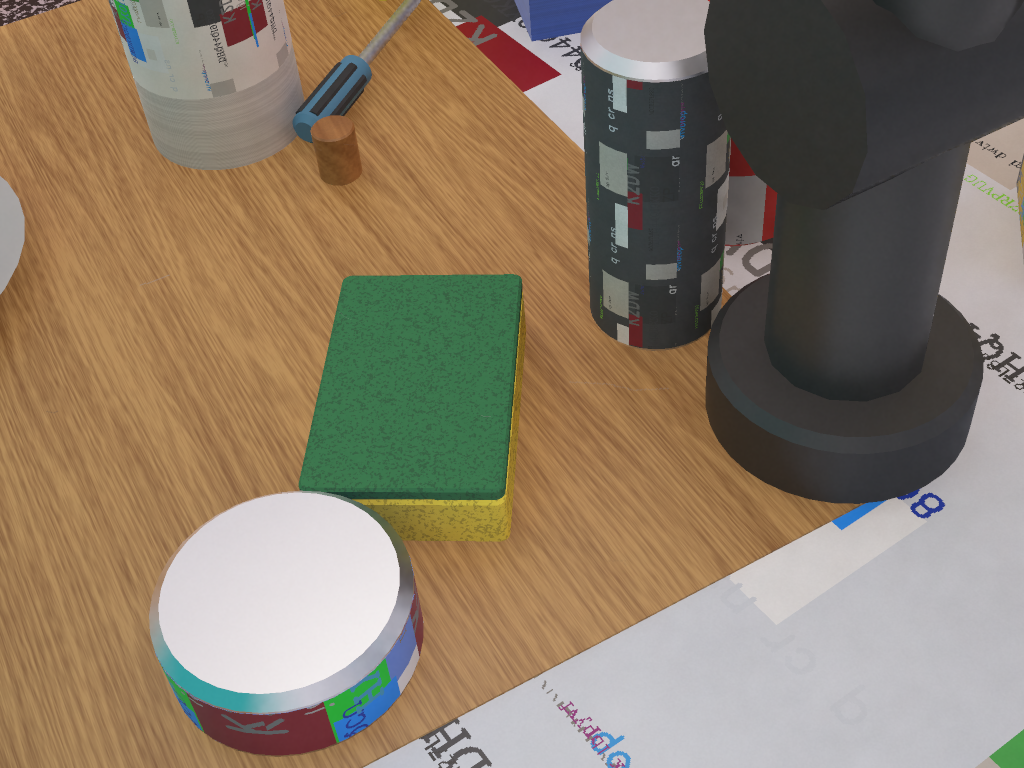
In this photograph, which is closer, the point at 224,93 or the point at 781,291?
the point at 781,291

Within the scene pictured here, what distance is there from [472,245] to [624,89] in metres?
0.157

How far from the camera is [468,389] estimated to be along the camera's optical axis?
0.493 meters

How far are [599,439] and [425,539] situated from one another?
7.8 cm

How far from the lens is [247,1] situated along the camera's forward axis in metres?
0.595

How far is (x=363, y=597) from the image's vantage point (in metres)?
0.428

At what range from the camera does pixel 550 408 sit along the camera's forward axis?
0.525 metres

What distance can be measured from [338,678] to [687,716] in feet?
0.365

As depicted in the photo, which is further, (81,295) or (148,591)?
(81,295)

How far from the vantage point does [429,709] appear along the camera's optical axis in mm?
439

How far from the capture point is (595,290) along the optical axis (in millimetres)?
535

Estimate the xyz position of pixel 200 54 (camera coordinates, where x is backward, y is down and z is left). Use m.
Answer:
(-0.599, -0.145, 0.137)

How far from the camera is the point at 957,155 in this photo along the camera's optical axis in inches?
15.92

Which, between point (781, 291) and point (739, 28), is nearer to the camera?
point (739, 28)

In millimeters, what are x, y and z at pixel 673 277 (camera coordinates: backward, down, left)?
(-509, -40, -60)

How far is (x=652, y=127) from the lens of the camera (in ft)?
1.509

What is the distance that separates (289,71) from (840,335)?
0.314 m
